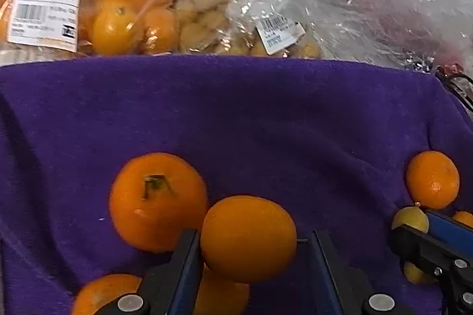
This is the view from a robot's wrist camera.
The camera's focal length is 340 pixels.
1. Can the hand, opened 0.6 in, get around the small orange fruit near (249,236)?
nope
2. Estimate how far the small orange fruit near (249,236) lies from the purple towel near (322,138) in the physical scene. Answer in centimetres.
12.3 cm
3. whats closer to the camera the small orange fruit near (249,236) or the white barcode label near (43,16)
the small orange fruit
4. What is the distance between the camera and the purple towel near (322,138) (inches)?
8.4 in
